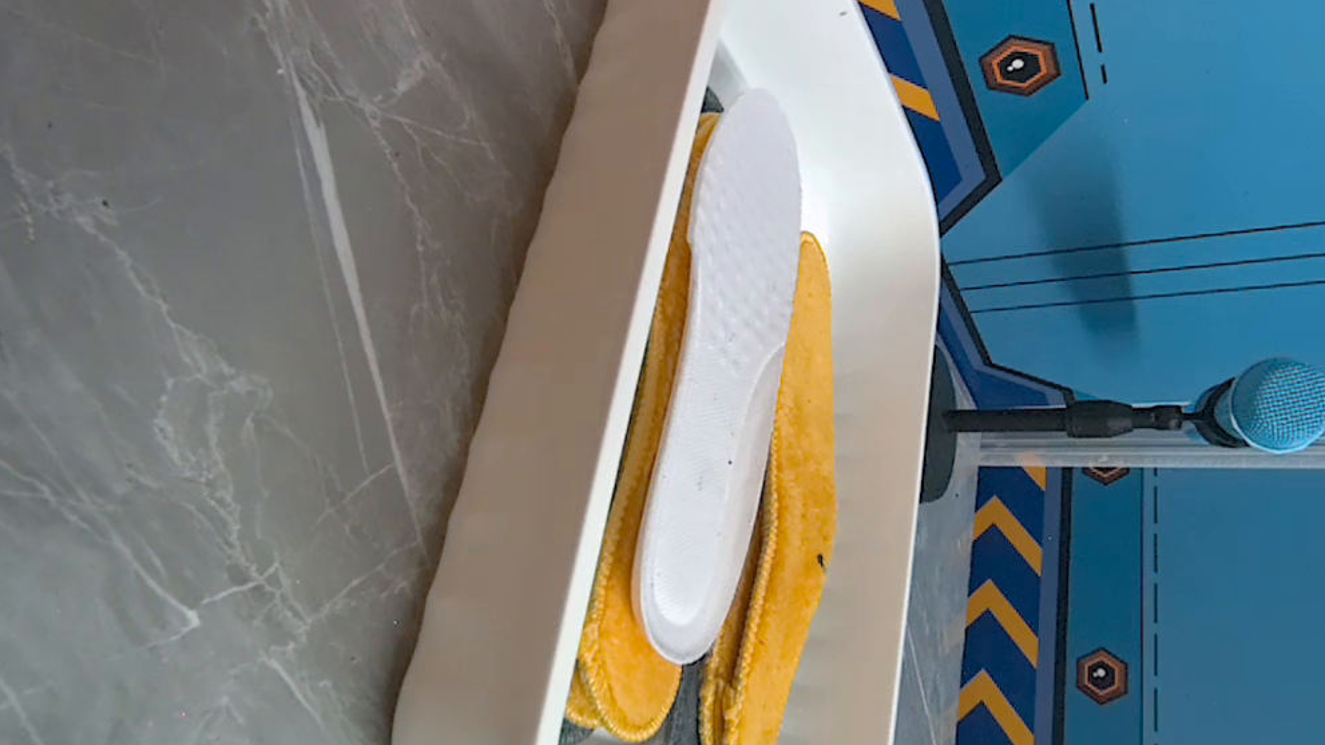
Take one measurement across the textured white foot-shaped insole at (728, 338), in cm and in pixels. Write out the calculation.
Actual size ≈ 21.9 cm
Edges: (677, 661), (768, 95)
Apparent size = √((768 - 677)² + (661 - 95)²) = 573 px
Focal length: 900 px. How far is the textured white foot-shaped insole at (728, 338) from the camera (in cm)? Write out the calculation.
Distance = focal length × actual size / apparent size = 900 × 21.9 / 573 = 34.4 cm
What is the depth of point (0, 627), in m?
0.176
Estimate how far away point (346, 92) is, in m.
0.249
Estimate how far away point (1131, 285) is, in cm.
69.1
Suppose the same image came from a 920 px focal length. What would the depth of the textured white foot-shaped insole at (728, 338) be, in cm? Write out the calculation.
Distance = focal length × actual size / apparent size = 920 × 21.9 / 573 = 35.2 cm
